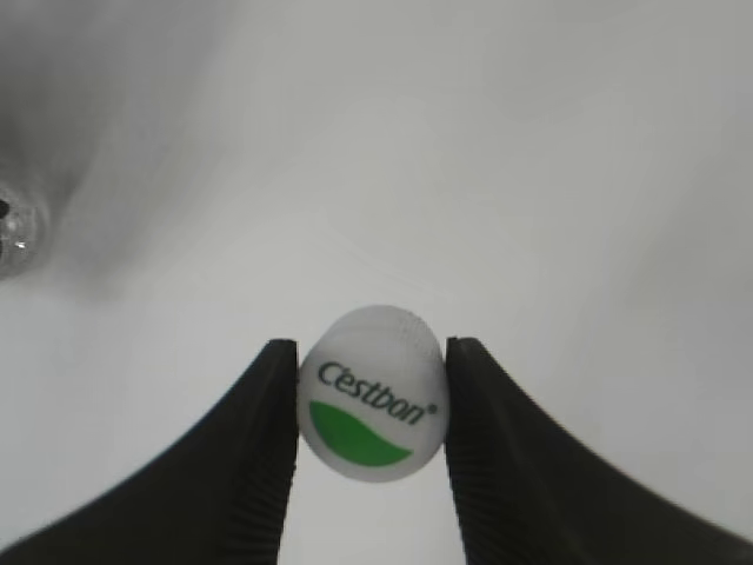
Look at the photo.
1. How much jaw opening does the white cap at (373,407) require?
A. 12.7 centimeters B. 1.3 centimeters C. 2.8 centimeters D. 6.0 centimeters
C
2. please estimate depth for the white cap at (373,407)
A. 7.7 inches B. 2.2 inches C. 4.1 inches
C
